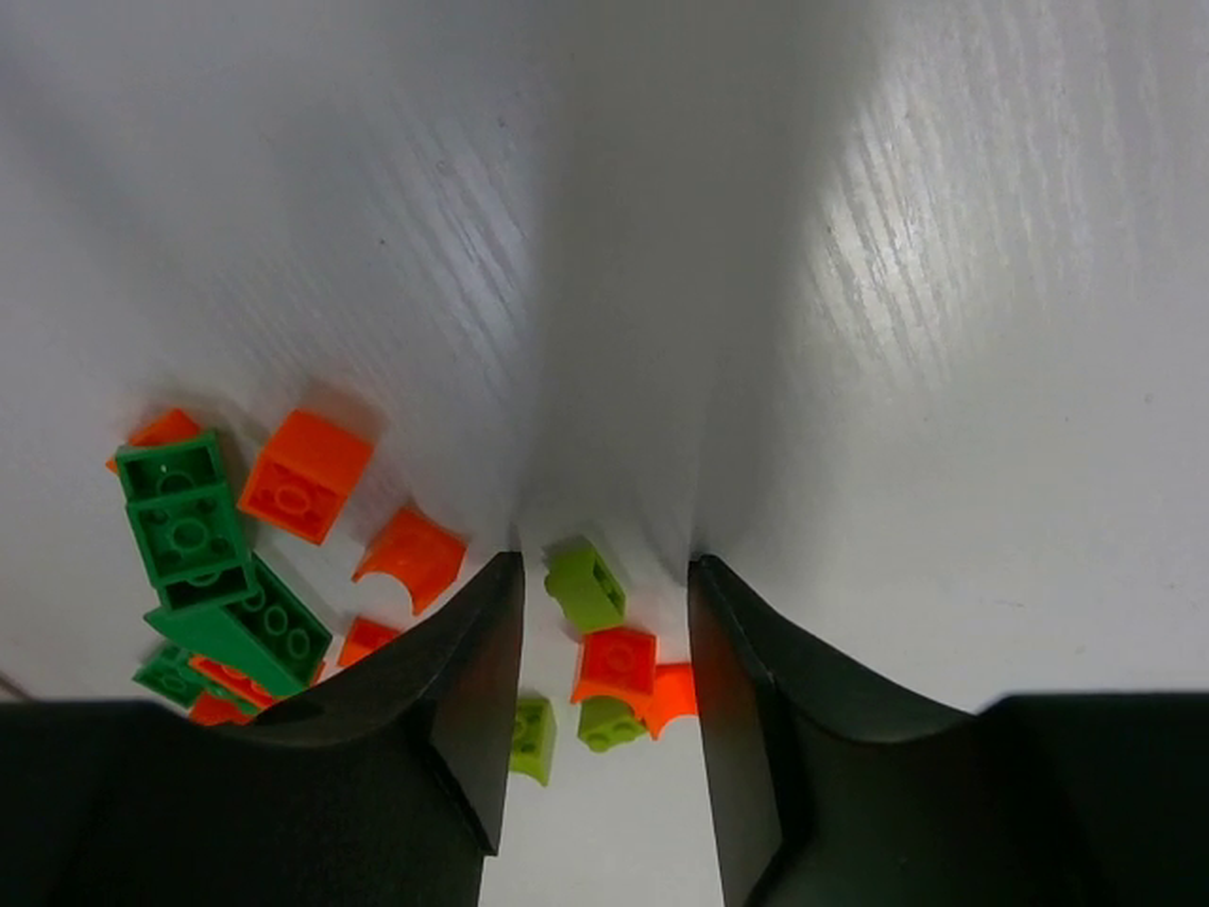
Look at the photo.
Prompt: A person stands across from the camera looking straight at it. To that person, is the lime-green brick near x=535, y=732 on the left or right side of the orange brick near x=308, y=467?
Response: left

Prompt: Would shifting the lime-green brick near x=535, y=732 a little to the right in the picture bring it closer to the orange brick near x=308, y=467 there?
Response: no

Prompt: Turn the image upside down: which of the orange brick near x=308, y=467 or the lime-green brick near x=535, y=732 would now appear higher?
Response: the lime-green brick

